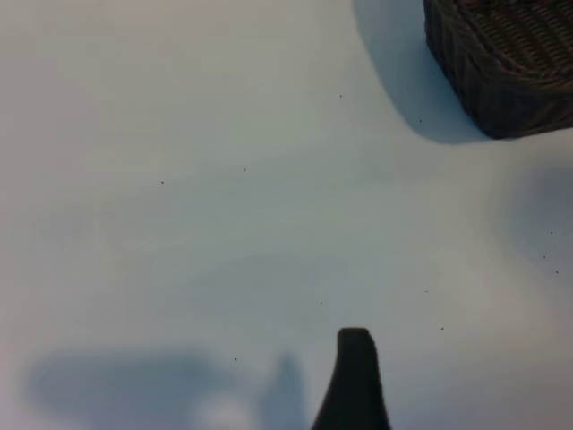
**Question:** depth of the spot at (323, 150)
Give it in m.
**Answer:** approximately 0.31 metres

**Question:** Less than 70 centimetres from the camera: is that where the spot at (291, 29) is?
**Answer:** yes

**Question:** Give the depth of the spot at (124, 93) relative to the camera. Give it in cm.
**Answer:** approximately 34 centimetres

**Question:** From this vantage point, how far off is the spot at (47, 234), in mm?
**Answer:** approximately 285 millimetres

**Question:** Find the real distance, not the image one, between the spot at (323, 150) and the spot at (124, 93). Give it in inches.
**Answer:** approximately 6 inches

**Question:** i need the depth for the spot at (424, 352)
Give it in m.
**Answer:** approximately 0.25 metres

